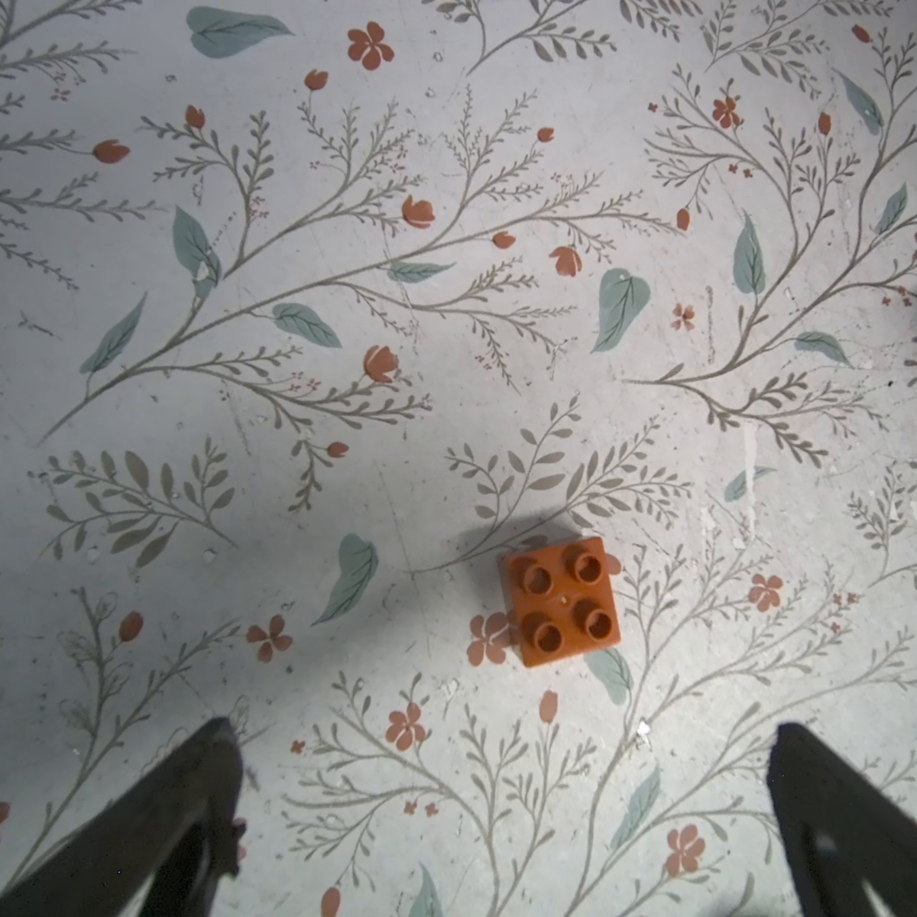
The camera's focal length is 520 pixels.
Seen from the wrist camera, the orange brick is offset from the fingertips by 12 mm right.
In the pointing direction, the distance still to close between the jaws and the orange brick is 60 mm.
